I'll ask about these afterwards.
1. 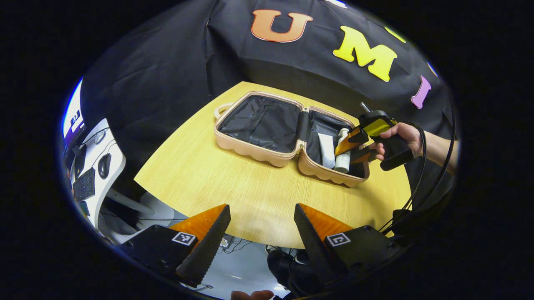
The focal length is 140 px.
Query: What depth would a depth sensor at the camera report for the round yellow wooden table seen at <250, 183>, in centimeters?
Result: 27.6 centimetres.
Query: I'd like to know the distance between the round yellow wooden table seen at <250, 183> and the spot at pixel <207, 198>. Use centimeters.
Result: 9.9 centimetres.
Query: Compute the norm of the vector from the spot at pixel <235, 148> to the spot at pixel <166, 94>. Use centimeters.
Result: 56.3 centimetres.
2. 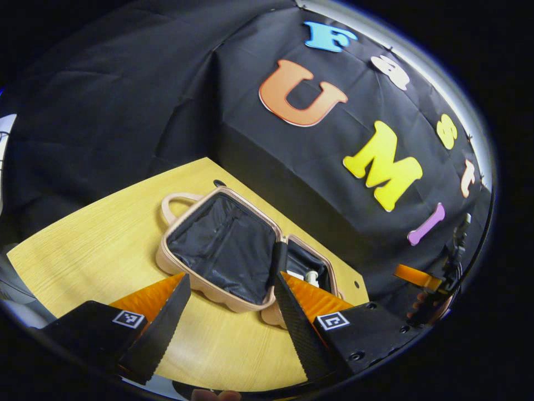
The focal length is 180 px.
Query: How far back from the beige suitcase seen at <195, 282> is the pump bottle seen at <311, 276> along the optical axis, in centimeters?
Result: 24.2 centimetres.
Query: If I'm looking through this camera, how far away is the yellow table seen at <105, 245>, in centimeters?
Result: 16.3 centimetres.
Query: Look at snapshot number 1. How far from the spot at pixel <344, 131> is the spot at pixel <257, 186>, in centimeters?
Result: 36.1 centimetres.
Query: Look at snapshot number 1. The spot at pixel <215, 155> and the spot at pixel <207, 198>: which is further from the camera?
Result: The spot at pixel <215, 155>.
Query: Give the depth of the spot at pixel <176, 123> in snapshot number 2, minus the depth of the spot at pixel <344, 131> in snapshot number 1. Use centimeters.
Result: 14.3 centimetres.
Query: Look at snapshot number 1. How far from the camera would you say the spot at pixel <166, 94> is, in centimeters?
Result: 46.4 centimetres.
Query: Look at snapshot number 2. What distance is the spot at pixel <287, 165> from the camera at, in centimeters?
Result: 63.3 centimetres.
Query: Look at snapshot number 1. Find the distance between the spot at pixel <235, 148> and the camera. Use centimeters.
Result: 29.9 centimetres.
